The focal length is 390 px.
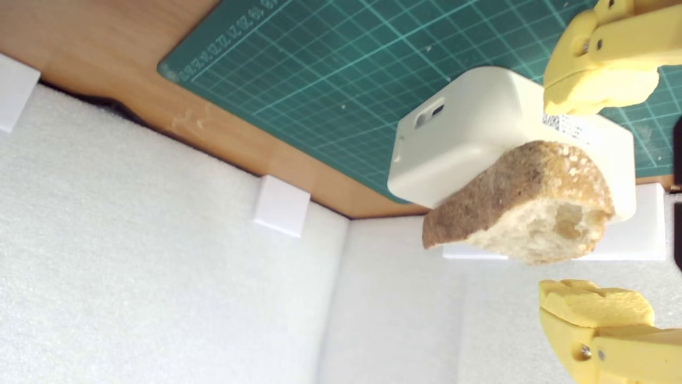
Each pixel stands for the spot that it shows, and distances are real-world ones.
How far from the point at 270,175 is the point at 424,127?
29.1cm

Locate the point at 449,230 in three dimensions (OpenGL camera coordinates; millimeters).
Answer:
(83, -22, -276)

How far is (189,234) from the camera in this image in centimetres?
46.8

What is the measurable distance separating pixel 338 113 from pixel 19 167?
304mm

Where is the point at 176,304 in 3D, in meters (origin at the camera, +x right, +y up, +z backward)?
(-0.174, -0.121, -0.450)

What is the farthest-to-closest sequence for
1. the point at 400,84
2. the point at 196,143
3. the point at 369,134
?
the point at 196,143, the point at 369,134, the point at 400,84

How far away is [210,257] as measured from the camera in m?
0.481

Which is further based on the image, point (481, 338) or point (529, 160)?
point (481, 338)

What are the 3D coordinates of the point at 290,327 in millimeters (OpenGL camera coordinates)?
(-55, -179, -547)

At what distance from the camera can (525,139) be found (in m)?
0.232

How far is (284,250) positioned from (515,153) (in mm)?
386

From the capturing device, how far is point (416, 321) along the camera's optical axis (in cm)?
48.5

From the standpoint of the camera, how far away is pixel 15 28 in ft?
1.048

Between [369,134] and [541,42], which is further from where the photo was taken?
[369,134]

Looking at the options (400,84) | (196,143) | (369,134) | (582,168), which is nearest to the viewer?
(582,168)

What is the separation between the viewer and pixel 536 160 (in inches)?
7.83

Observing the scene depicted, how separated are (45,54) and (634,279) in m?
0.550

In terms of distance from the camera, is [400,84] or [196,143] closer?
[400,84]

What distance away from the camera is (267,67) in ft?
0.969

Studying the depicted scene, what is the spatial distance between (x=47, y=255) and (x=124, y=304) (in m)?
0.087

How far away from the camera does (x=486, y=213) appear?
23.0cm

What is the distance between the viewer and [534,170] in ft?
0.650

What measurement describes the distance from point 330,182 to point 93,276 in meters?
0.279
